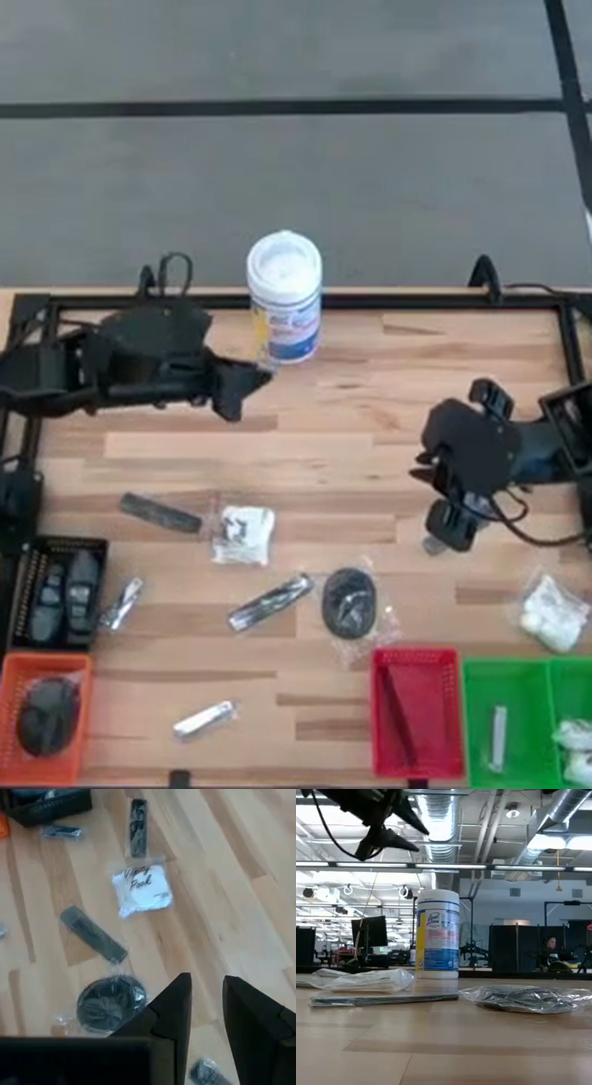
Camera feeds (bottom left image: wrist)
Input: what's the side-to-side gap from the fingers to the dark disc seen at (109, 1000)
A. left by 11 centimetres B. right by 11 centimetres
Output: A. left by 11 centimetres
Input: left or right for the black stick seen at (92, 932)
A. right B. left
Output: B. left
Input: Vertically, in the gripper's view, how far is the dark disc seen at (109, 1000) from the jaws' center line?
A. down by 15 centimetres B. up by 15 centimetres
Output: A. down by 15 centimetres
Input: Give the along-axis distance from the fingertip plane to the dark disc seen at (109, 1000).
A. 22 centimetres B. 12 centimetres
Output: A. 22 centimetres
Input: Estimate depth: the black stick seen at (92, 932).
A. 27 centimetres B. 41 centimetres
Output: B. 41 centimetres
